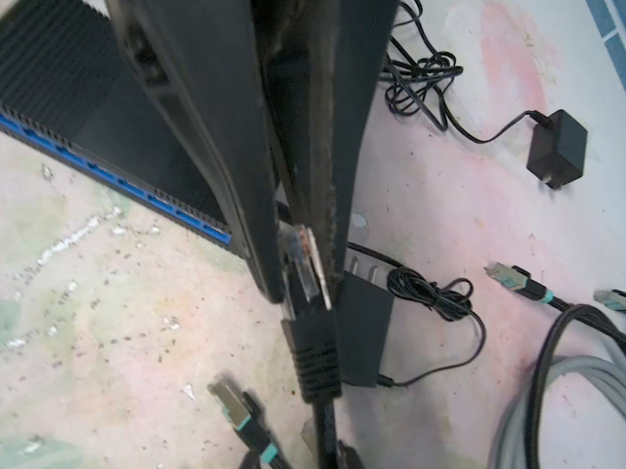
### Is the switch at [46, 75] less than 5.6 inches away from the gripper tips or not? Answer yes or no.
no

